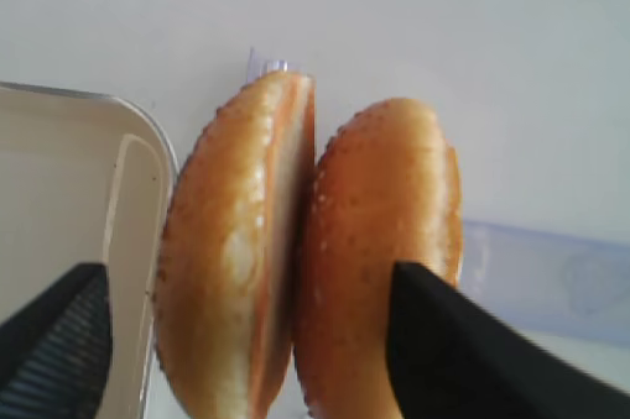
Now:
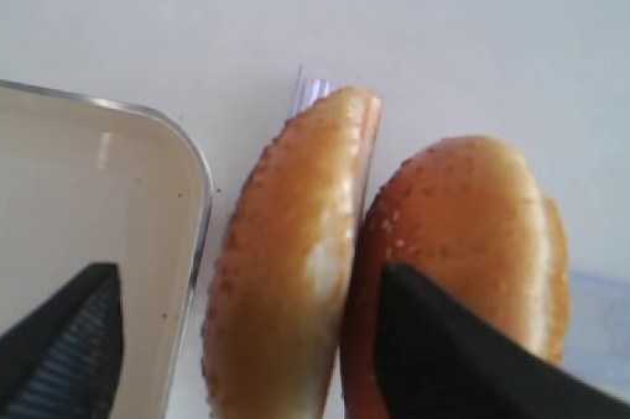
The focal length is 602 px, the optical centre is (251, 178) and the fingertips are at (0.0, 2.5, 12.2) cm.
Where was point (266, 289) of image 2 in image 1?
[191, 277]
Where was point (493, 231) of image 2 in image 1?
[394, 178]
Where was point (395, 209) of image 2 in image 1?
[322, 169]
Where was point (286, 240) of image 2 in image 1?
[206, 230]
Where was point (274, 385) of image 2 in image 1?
[206, 356]
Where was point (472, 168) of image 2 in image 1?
[381, 125]
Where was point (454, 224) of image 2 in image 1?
[364, 176]
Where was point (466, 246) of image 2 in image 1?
[371, 193]
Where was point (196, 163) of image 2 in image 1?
[163, 148]
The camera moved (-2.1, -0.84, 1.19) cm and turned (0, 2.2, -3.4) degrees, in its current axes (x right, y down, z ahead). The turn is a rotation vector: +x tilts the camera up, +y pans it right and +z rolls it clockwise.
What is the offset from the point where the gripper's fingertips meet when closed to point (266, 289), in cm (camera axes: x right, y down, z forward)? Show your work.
Same point in image 1: (191, 277)
Lens distortion: small
Without the rotation = (191, 277) rotated by (0, -2.2, 3.4) degrees = (162, 273)
Disparity in x = 162 - 266 = -104 px
Pixels from centre = 162 - 251 = -89 px
Depth = (focal length * move right - pixels from centre * move ahead) / disparity = (602 * (-2.1) - (-89) * 1.19) / (-104) = (-1264.2 - (-105.91)) / (-104) = -1158.29 / (-104) = 11.1 cm
Right of the camera = (x - centre x) * depth / focal length = (266 - 251) * 11.1 / 602 = 0.3 cm
Down from the camera = (y - centre y) * depth / focal length = (289 - 178) * 11.1 / 602 = 2.0 cm
From the fingertips = (right, down, depth) - fingertips = (0.3, 2.0, 11.1) - (0.0, 2.5, 12.2) = (0.3, -0.5, -1.1) cm
If I closed now, would that point be between the fingertips? yes
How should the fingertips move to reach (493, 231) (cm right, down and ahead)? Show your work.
Same point in image 1: (394, 178)
Lens distortion: small
Without the rotation = (394, 178) rotated by (0, -2.2, 3.4) degrees = (370, 186)
Disparity in x = 370 - 493 = -123 px
Pixels from centre = 370 - 251 = 119 px
Depth = (focal length * move right - pixels from centre * move ahead) / disparity = (602 * (-2.1) - 119 * 1.19) / (-123) = (-1264.2 - 141.61) / (-123) = -1405.81 / (-123) = 11.4 cm
Right of the camera = (x - centre x) * depth / focal length = (493 - 251) * 11.4 / 602 = 4.6 cm
Down from the camera = (y - centre y) * depth / focal length = (231 - 178) * 11.4 / 602 = 1.0 cm
From the fingertips = (right, down, depth) - fingertips = (4.6, 1.0, 11.4) - (0.0, 2.5, 12.2) = (4.6, -1.5, -0.8) cm
If I closed now, would that point be between the fingertips? maybe
